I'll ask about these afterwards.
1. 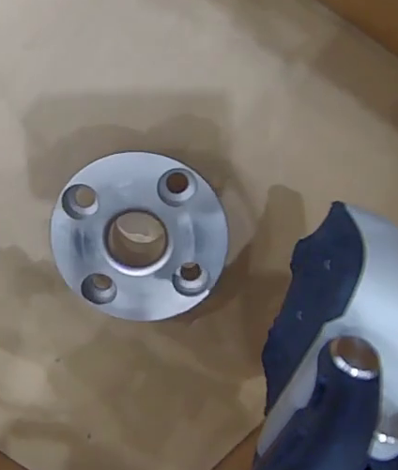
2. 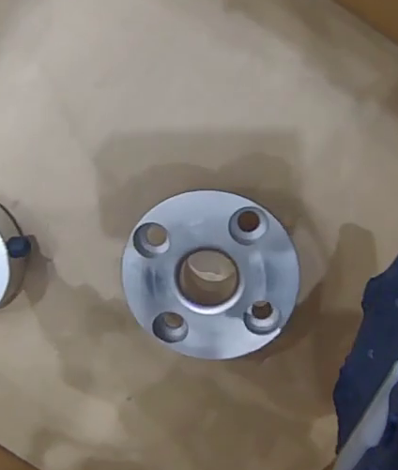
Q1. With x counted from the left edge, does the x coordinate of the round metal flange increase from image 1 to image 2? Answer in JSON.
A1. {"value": "yes"}

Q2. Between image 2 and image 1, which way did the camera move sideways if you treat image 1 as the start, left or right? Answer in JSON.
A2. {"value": "left"}

